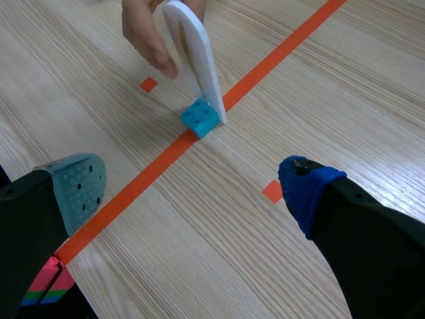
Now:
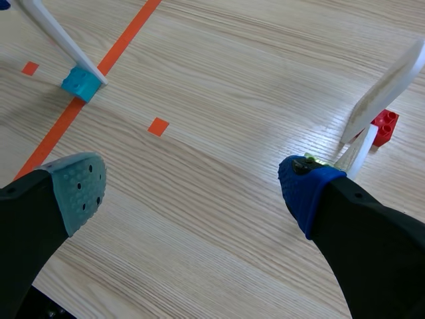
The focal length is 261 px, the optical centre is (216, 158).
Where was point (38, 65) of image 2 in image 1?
[156, 83]
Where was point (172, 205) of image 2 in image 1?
[276, 292]
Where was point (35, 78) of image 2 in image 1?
[151, 97]
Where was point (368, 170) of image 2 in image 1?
out of view
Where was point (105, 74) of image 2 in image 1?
[224, 111]
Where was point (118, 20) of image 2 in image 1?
[248, 55]
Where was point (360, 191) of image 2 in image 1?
on the gripper
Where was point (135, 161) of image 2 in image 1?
[242, 224]
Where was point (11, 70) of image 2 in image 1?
[130, 82]
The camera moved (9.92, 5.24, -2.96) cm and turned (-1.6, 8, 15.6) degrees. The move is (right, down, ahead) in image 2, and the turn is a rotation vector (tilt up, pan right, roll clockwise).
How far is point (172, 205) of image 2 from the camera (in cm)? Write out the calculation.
Match in image 1: (276, 292)
Lens distortion: small
With the camera's turn undone = (276, 292) rotated by (1.6, -8, -15.6) degrees = (270, 264)
Shift in x = 270 - 172 = 98 px
Pixels from centre = 270 - 216 = 54 px
Depth = (focal length * move right - pixels from centre * move ahead) / shift = (261 * 9.92 - 54 * (-2.96)) / 98 = (2589.12 - (-159.84)) / 98 = 2748.96 / 98 = 28.1 cm
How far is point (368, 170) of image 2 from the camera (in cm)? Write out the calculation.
Match in image 1: out of view, so can't triangulate
Depth by eye ≈ 27.1 cm
